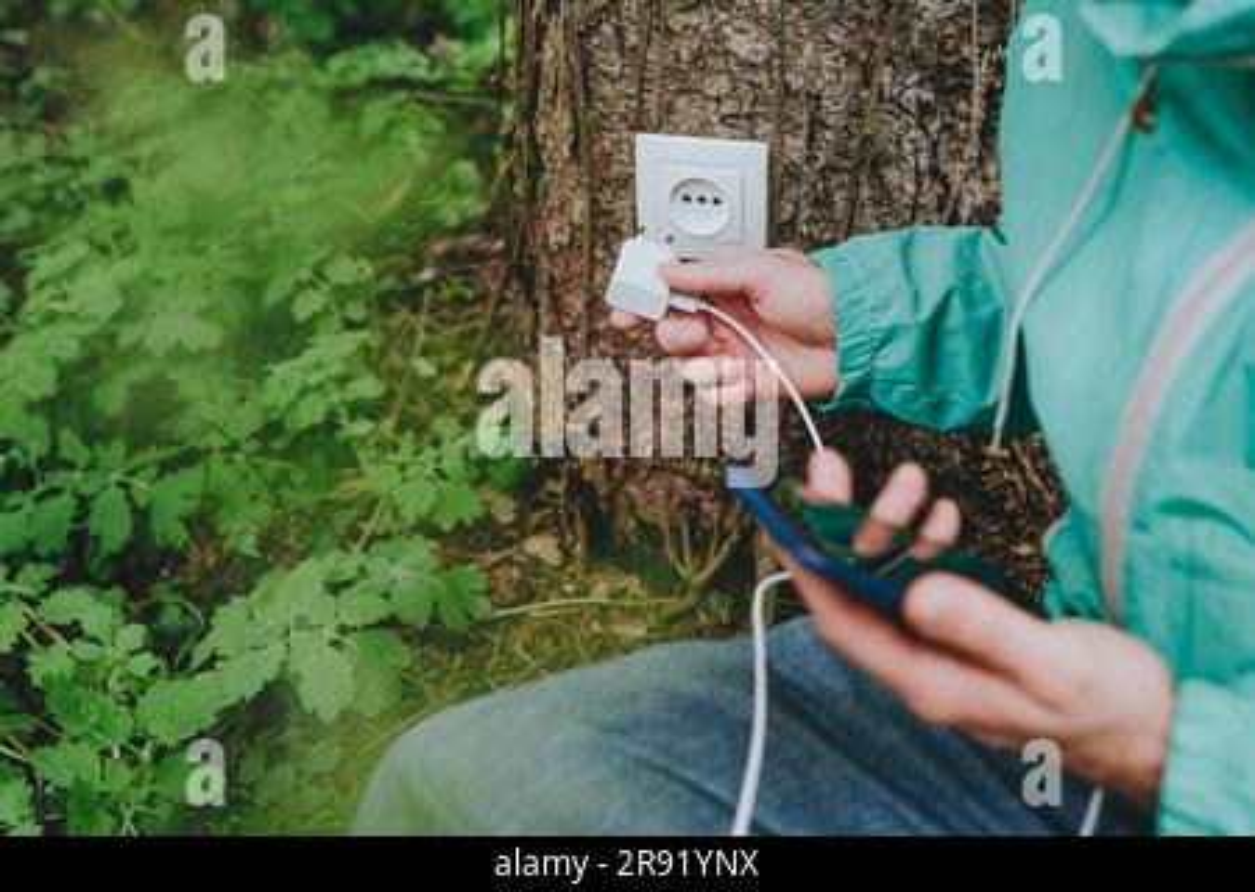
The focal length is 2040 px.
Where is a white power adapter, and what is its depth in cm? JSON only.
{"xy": [642, 280], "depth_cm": 125.1}
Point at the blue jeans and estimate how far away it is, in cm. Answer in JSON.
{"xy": [698, 759], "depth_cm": 101.4}
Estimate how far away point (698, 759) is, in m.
1.014
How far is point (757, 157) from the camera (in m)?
1.303
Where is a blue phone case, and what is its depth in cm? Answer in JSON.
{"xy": [807, 550], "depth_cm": 93.1}
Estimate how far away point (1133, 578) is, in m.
0.970
